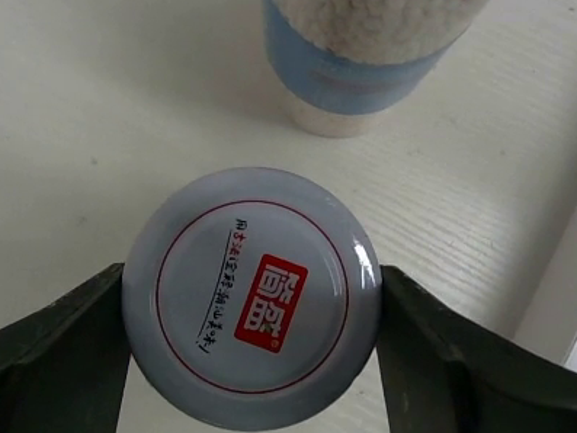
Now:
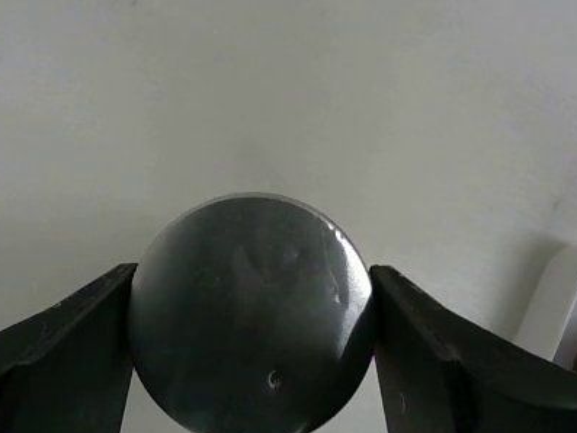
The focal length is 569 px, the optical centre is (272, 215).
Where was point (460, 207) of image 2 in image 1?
[534, 6]
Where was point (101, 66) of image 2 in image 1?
out of view
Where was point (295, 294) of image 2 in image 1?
moved
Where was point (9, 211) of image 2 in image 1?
out of view
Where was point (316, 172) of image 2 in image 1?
out of view
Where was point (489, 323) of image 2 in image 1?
[568, 144]
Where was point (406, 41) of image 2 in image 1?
out of view
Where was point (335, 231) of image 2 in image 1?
moved
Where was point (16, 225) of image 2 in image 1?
out of view
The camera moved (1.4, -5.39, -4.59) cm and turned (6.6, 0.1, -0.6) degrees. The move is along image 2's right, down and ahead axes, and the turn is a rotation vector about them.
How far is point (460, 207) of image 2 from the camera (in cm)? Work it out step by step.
Same point in image 1: (534, 6)
Lens distortion: small
Corrected for the turn = (534, 6) rotated by (-6.6, -0.1, 0.6) degrees = (526, 80)
Disparity in y = 80 - 207 = -127 px
Pixels from centre = 80 - 215 = -135 px
Depth = (focal length × move down - pixels from centre × move ahead) / disparity = (569 × (-5.39) - (-135) × (-4.59)) / (-127) = (-3066.91 - 619.65) / (-127) = -3686.56 / (-127) = 29.0 cm
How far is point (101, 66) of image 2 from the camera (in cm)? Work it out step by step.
Same point in image 1: out of view, so can't triangulate
Depth by eye ≈ 30.0 cm
